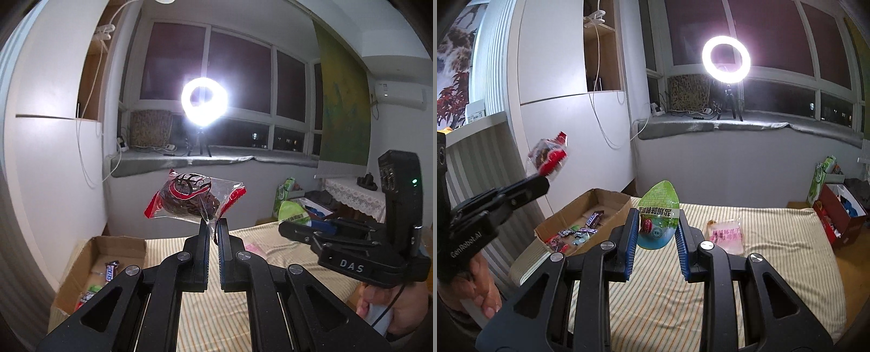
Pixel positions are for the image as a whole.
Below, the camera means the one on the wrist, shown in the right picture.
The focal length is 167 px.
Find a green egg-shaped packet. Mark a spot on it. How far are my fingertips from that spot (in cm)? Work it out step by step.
Where the fingertips would meet: at (655, 217), depth ≈ 12.9 cm
Green egg-shaped packet: at (657, 216), depth ≈ 10.2 cm
Ahead = object depth - fingertip depth = 10.2 - 12.9 = -2.7 cm
Right of the fingertips ≈ 0.1 cm
Down from the fingertips ≈ -0.8 cm
Distance = √(ahead² + right² + down²) = √((-2.7)² + 0.1² + (-0.8)²) = 2.8 cm
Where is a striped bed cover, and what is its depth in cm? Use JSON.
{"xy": [775, 243], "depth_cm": 28.5}
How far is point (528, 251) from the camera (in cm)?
33.0
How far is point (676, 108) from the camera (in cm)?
139.7
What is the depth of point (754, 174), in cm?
75.9
